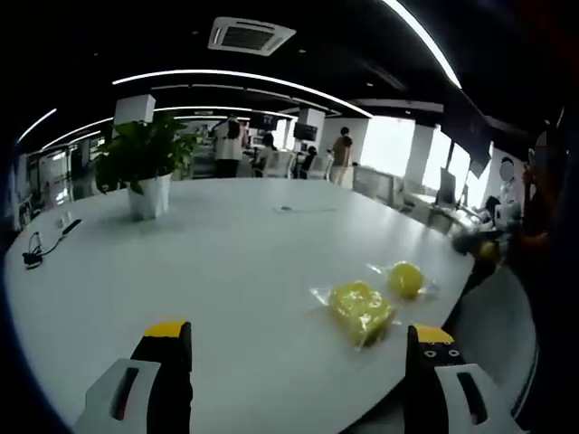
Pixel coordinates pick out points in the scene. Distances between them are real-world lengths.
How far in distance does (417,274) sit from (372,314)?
0.180 metres

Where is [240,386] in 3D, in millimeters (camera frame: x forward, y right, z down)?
(154, -64, 163)

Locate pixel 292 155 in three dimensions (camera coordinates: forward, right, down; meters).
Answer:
(2.830, -0.108, -1.285)

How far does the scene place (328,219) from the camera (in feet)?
2.168

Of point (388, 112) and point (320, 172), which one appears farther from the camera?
point (388, 112)

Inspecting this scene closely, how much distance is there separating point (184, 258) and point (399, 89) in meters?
4.843

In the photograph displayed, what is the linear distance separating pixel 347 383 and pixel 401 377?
0.260 ft

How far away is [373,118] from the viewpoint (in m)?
4.923

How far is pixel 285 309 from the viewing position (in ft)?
0.898

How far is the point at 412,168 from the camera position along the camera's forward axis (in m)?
4.272

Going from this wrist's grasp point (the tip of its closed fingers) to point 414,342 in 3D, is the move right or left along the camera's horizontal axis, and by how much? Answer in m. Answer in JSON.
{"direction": "right", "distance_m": 0.067}

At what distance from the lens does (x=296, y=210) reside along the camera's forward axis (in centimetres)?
69.0

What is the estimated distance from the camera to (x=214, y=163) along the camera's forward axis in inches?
111.61

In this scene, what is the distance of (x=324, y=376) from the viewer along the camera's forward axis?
7.14 inches

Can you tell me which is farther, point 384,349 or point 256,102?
point 256,102

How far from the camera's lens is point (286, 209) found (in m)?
0.679

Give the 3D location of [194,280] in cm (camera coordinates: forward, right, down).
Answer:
(28.7, -18.0, 7.5)

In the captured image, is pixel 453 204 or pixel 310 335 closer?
pixel 310 335

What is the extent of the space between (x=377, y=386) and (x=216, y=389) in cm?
18.8

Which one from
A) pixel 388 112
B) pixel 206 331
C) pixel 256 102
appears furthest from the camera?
pixel 256 102

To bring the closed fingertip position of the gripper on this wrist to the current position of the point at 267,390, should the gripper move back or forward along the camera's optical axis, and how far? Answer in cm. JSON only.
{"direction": "forward", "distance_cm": 3.2}

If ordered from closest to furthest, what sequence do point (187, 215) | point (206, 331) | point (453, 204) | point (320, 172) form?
point (206, 331), point (187, 215), point (453, 204), point (320, 172)

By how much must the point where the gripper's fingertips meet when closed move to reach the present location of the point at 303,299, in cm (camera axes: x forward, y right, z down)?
(17.5, 0.9, 5.2)

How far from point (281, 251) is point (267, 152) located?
2619 mm

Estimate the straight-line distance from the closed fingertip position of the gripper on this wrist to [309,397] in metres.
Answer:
0.130

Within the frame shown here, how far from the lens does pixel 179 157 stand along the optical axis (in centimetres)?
46.6

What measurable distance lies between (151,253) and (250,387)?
333mm
